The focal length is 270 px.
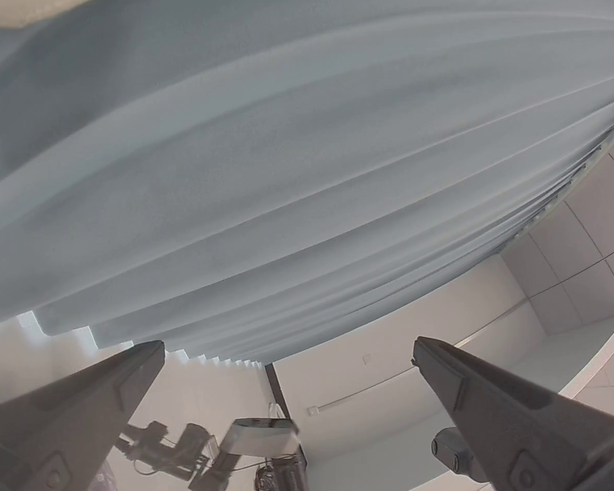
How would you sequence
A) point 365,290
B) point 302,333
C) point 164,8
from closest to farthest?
1. point 164,8
2. point 365,290
3. point 302,333

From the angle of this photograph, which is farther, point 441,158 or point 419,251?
point 419,251

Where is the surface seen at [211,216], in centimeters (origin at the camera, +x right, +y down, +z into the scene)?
(-12.8, -3.8, 34.6)

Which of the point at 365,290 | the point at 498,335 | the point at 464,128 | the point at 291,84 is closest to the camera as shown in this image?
the point at 291,84

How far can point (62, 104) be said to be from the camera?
16.6cm

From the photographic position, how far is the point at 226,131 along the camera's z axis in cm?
32.0

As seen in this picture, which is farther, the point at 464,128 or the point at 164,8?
the point at 464,128

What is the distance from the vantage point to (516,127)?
1.750 ft

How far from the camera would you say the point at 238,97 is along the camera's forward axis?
271 millimetres

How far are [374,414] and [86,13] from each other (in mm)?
2927

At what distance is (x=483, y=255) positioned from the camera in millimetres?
2199

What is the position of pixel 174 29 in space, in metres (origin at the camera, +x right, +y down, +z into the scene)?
(-0.113, -0.186, 0.170)

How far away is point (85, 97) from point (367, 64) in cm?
34.0

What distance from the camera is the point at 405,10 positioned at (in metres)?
0.195

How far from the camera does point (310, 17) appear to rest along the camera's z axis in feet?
0.611

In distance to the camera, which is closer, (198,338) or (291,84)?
(291,84)

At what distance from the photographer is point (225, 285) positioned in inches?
26.61

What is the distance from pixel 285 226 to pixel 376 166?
0.208 meters

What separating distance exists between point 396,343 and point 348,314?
3.685ft

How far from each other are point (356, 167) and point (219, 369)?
5.300 feet

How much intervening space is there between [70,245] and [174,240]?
0.568ft

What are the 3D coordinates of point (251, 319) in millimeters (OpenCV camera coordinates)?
(-196, 268, 949)

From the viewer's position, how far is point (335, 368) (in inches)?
98.51
